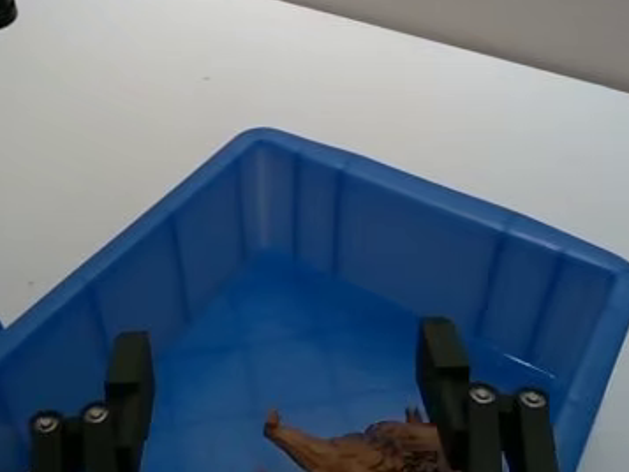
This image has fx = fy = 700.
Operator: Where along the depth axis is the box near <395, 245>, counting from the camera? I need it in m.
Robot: 0.315 meters
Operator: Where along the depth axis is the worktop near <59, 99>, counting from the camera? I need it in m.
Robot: 0.470 meters
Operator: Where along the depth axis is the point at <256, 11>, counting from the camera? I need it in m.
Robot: 0.562 meters
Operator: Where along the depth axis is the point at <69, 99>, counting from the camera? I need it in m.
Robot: 0.471 meters
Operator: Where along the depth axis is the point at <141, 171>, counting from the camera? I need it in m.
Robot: 0.420 meters
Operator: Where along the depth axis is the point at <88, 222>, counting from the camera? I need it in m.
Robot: 0.389 meters
